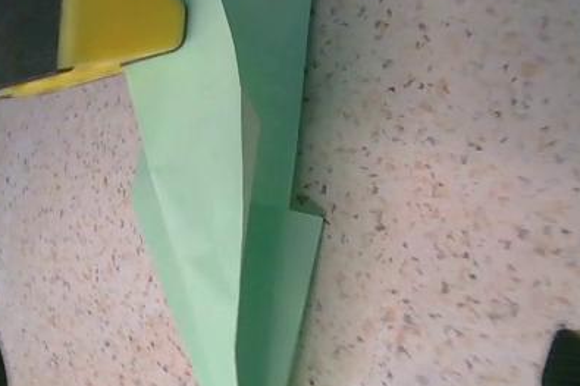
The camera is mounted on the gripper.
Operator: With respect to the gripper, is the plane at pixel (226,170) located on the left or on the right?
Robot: Left
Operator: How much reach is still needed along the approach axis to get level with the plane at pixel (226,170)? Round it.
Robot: 0.08 meters
